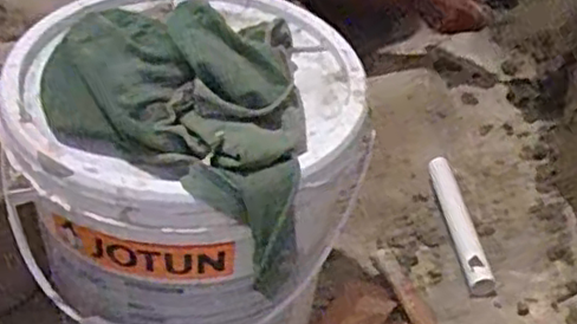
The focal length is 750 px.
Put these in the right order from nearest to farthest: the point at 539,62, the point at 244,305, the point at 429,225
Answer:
the point at 244,305
the point at 429,225
the point at 539,62

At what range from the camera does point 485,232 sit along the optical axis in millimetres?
1021

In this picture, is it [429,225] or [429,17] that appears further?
[429,17]

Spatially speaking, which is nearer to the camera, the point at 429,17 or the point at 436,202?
the point at 436,202

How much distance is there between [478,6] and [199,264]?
91.8 centimetres

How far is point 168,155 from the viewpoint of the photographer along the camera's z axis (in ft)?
1.816

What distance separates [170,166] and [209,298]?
13.4 centimetres

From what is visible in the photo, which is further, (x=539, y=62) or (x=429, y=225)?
(x=539, y=62)

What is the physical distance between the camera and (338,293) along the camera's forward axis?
91.8cm

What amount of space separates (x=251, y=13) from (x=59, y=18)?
7.28 inches

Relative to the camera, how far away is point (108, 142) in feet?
1.897

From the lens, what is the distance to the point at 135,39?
611 mm

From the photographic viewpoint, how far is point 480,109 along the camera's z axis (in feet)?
4.057

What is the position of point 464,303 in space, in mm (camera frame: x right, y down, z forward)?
(213, 172, 914)

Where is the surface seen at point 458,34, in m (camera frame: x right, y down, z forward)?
(0.306, -0.229, 1.357)

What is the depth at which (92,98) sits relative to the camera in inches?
22.88

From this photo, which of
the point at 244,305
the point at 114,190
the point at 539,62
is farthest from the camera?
the point at 539,62

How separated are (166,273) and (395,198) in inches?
19.84

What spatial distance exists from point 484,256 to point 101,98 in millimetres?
563

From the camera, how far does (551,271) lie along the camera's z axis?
0.959m

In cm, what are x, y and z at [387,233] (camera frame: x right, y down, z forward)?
(13.1, 9.5, 99.9)

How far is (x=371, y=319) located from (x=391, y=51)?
2.137 ft

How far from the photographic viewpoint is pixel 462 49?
136.4 centimetres
